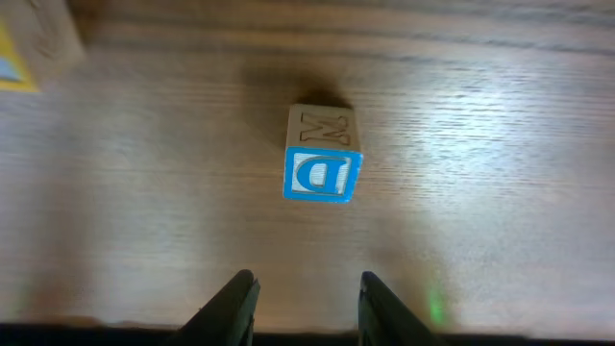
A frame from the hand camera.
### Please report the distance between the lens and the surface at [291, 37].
11.9 cm

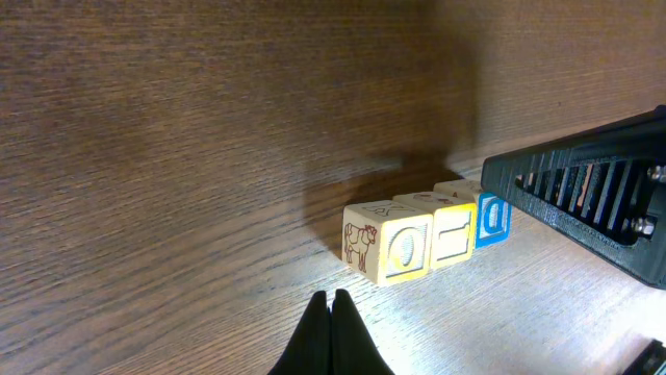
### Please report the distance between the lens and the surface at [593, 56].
26.2 cm

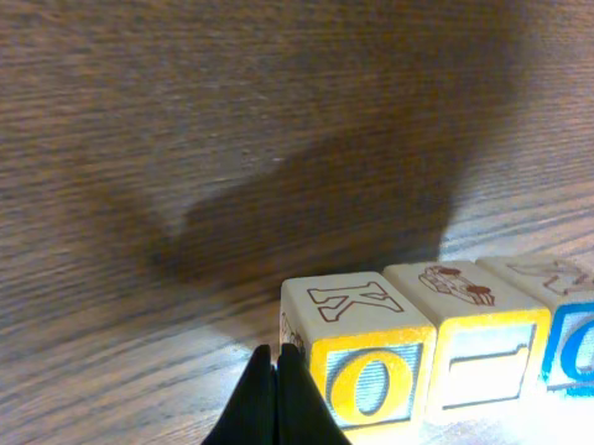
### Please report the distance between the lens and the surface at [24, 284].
8.1 cm

